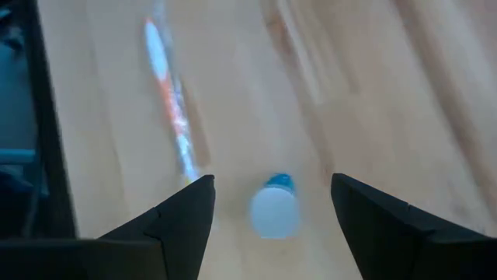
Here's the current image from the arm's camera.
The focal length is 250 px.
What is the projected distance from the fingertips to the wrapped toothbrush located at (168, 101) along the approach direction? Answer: 115 mm
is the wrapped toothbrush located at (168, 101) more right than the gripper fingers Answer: no
